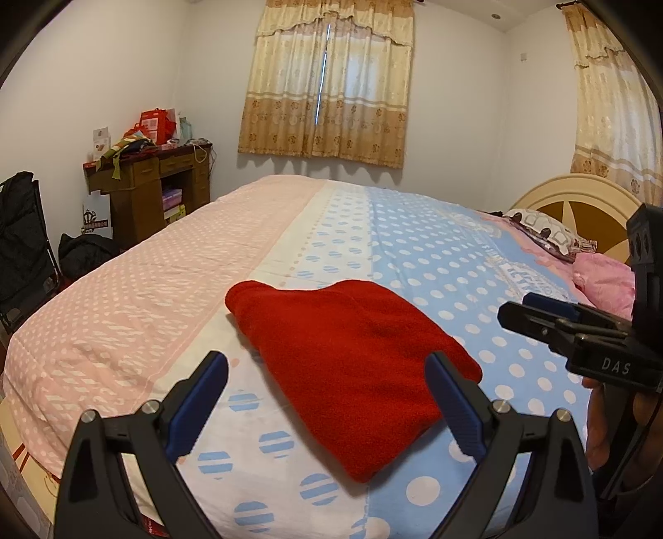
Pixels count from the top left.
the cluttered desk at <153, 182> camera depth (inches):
53.5
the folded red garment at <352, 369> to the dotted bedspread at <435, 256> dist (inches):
18.7
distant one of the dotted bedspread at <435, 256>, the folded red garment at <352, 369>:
dotted bedspread
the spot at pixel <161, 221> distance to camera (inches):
60.5
